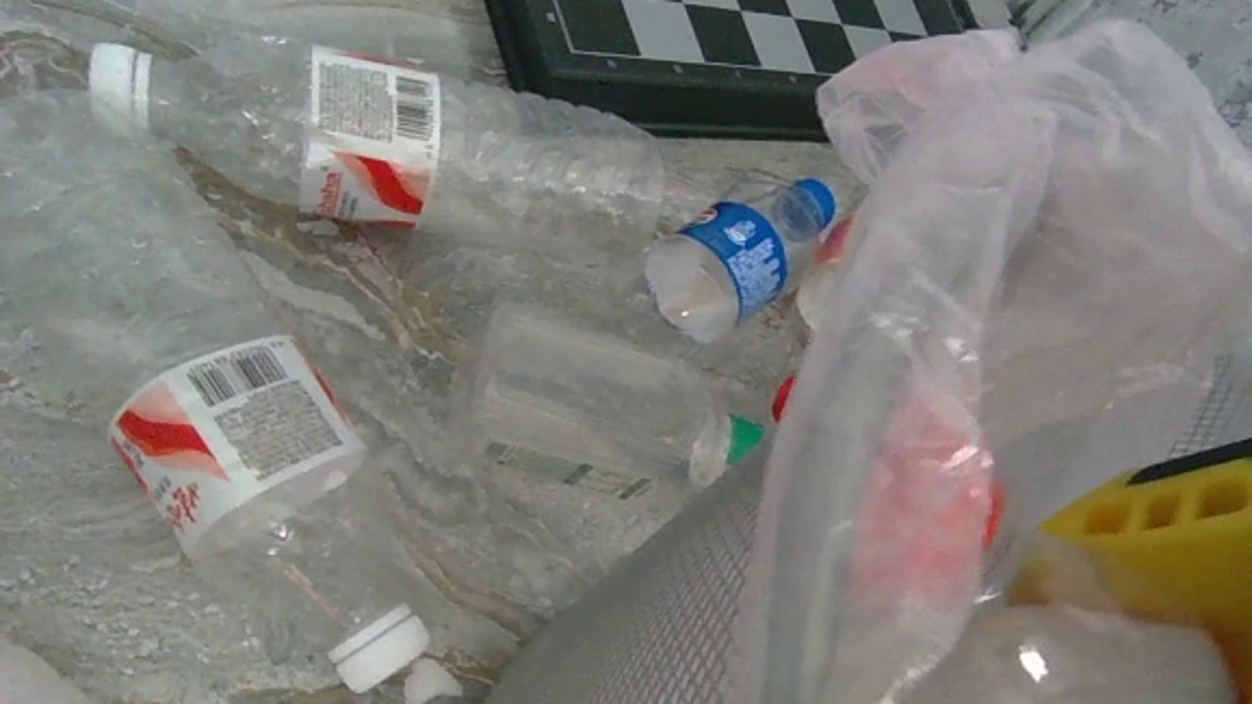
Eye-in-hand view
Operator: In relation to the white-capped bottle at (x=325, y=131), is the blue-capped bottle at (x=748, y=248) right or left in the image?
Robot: Right.
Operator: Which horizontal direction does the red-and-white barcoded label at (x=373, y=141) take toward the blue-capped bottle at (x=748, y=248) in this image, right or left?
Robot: Right.
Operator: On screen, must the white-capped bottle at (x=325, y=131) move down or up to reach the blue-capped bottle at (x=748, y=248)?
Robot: Down.
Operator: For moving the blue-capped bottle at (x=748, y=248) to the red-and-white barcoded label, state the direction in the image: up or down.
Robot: Up.
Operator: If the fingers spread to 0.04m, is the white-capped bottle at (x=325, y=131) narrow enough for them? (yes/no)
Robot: No.
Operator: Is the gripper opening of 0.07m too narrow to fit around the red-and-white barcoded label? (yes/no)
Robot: No.
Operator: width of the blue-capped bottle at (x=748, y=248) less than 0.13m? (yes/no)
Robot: Yes.
